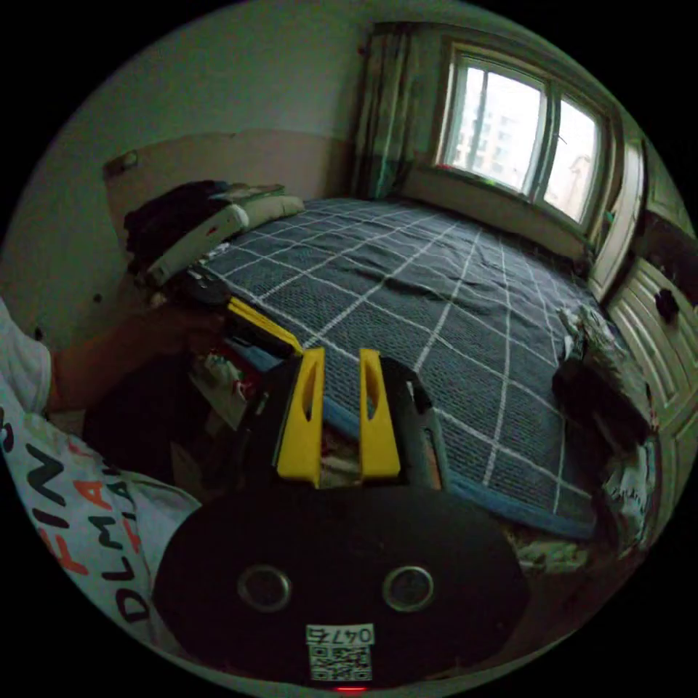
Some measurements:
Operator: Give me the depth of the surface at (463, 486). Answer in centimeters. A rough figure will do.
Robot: Roughly 27 cm
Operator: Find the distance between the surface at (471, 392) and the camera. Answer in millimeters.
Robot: Roughly 393 mm
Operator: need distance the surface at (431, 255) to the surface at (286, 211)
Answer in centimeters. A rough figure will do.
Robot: Roughly 89 cm
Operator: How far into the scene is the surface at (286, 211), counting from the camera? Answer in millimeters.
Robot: Roughly 1037 mm
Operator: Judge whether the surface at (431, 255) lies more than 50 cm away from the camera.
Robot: Yes
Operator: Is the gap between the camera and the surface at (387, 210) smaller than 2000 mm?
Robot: Yes
